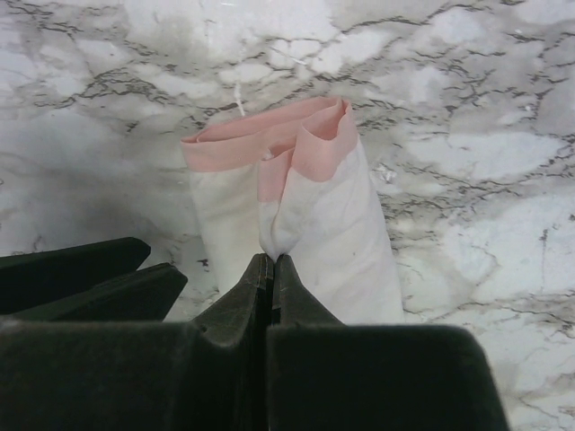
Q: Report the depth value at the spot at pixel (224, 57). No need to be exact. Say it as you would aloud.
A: sixteen centimetres
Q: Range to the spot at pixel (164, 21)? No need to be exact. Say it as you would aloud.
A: sixteen centimetres
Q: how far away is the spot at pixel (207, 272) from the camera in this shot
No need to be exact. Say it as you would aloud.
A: twenty-one centimetres
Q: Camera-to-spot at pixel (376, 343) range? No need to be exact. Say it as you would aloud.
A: three centimetres
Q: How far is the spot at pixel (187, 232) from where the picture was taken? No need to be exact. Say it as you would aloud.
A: twenty centimetres
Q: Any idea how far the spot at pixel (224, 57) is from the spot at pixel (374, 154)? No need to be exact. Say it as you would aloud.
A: nine centimetres
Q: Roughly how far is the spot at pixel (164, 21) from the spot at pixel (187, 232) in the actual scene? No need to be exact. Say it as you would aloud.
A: eleven centimetres
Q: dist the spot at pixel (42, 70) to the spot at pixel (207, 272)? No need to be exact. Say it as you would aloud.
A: thirteen centimetres
